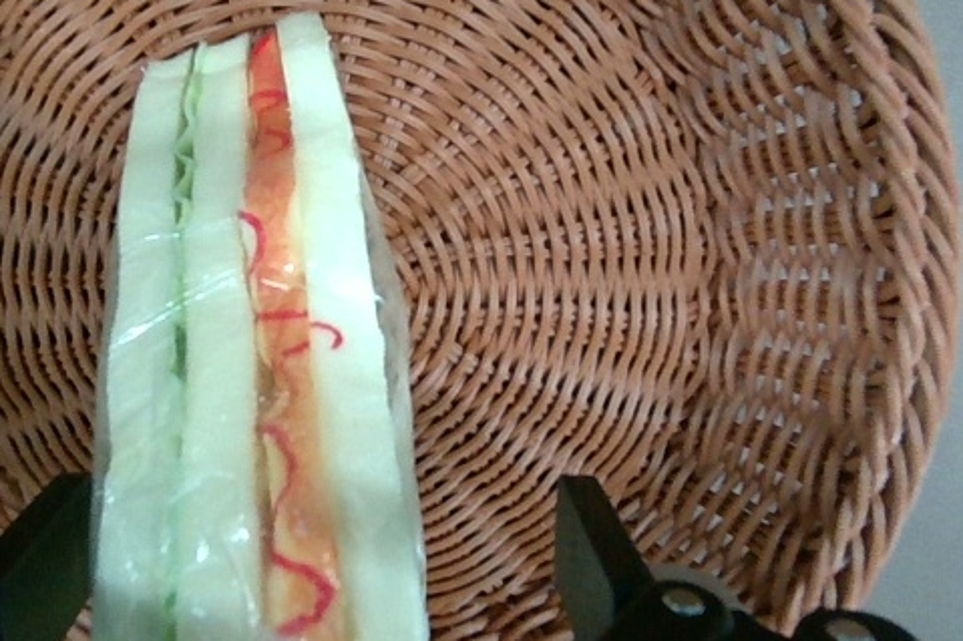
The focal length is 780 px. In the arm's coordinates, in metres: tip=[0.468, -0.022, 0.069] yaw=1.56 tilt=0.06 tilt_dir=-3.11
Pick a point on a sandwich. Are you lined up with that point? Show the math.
Sandwich: pixel (256, 352)
Where the gripper would land: (333, 491)
Error right in the picture ~ -0.011 m
Error up in the picture ~ 0.036 m
Picture right, in the arm's axes = (cos(yaw), sin(yaw)) = (cos(1.56), sin(1.56)) = (0.011, 1.000)
Picture up, in the arm's axes = (-sin(yaw), cos(yaw)) = (-1.000, 0.011)
Move = error right * picture right + error up * picture up = -0.011 * (0.011, 1.000) + 0.036 * (-1.000, 0.011) = (-0.036, -0.011) m
Target = tip + move = (0.468, -0.022) + (-0.036, -0.011) = (0.432, -0.033) m
Distance to move = sqrt((-0.036)**2 + (-0.011)**2) = 0.038 m
Lined up (within 0.02 m)? 0.038 >= 0.02, so no
